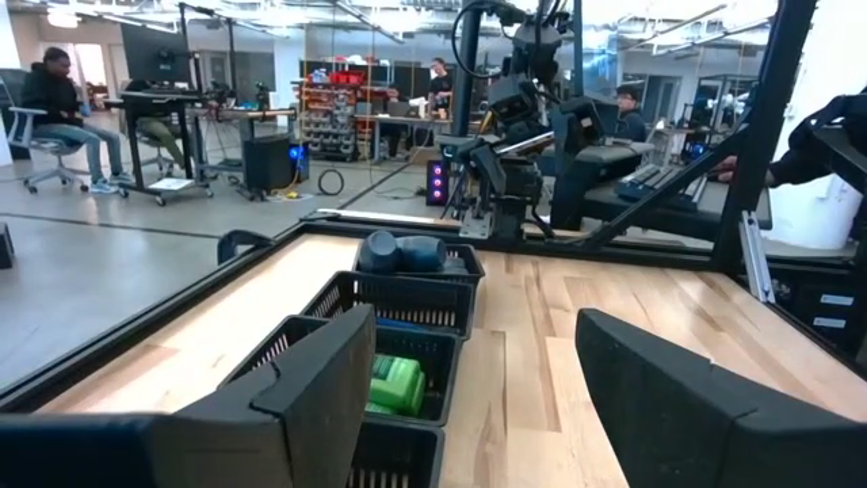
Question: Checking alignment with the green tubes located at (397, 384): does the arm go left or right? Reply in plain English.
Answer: To reach the green tubes located at (397, 384), the hand has to go left.

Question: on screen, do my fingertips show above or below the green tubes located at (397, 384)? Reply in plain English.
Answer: In the 2D image, the fingertips are above the green tubes located at (397, 384).

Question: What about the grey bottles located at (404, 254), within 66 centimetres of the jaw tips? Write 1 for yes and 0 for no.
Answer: 1

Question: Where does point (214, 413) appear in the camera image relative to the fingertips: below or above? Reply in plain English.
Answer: In the camera image, point (214, 413) is below the fingertips.

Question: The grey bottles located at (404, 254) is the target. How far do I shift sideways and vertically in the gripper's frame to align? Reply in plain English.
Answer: The alignment correction needed for the grey bottles located at (404, 254) in the gripper's frame is 47 millimetres to the left and 115 millimetres down.

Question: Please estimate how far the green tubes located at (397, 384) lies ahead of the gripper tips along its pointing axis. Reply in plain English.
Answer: The green tubes located at (397, 384) lies ahead of the gripper tips, along the gripper axis, by 135 millimetres.

